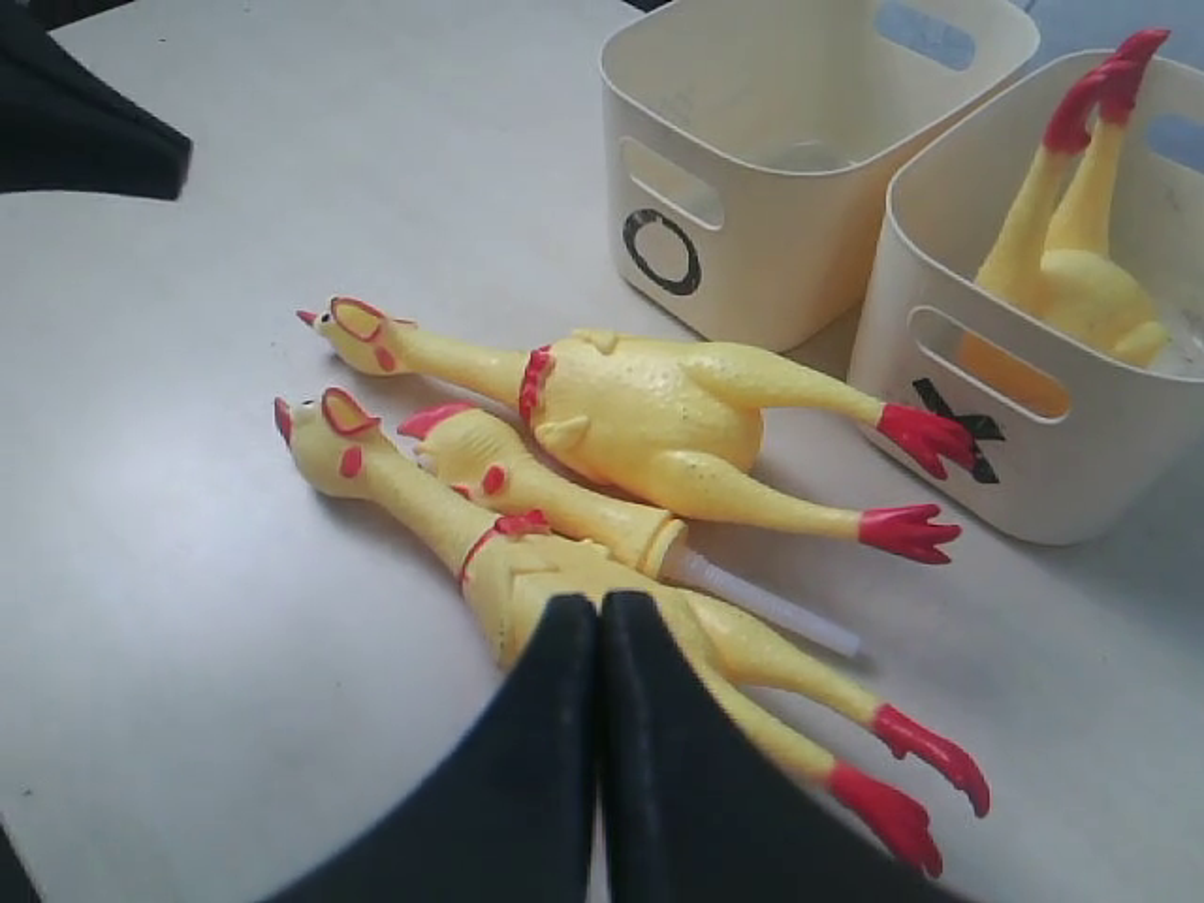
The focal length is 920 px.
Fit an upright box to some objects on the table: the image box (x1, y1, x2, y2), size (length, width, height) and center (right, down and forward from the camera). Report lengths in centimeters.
rubber chicken head stick: [275, 389, 395, 499], [6.6, 3.8, 5.3], [-14.2, 0.0, 48.9] cm
rubber chicken head stick: [297, 297, 414, 376], [6.7, 2.3, 5.2], [-14.1, -6.0, 53.6] cm

